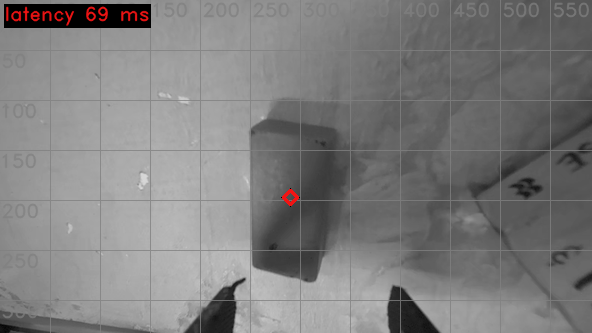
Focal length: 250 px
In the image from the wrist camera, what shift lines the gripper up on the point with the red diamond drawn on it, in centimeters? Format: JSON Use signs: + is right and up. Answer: {"right_cm": -0.7, "up_cm": 3.5}
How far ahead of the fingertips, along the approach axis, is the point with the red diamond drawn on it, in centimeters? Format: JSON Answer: {"value_cm": 1.5}
